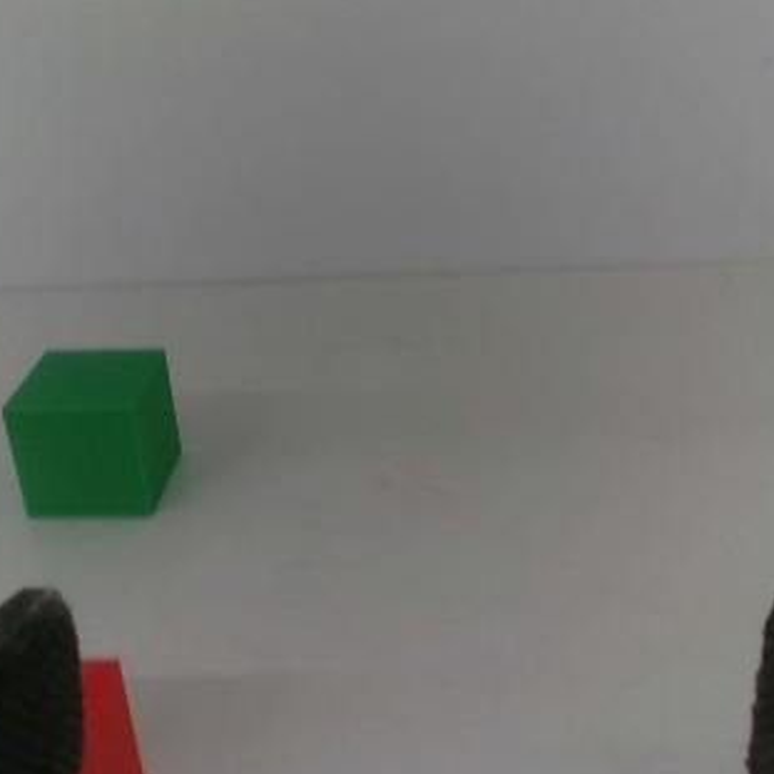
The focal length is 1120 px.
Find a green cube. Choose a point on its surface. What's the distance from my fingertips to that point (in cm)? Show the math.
Where the fingertips would meet: at (414, 675), depth ≈ 11.9 cm
Green cube: at (93, 424), depth ≈ 42.6 cm
Ahead = object depth − fingertip depth = 42.6 − 11.9 = 30.7 cm
Right of the fingertips ≈ -10.2 cm
Down from the fingertips ≈ -1.2 cm
Straight-line distance = √(ahead² + right² + down²) = √(30.7² + (-10.2)² + (-1.2)²) = 32.4 cm
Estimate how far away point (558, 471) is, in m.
0.46
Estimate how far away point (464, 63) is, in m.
0.60
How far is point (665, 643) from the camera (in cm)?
35.9
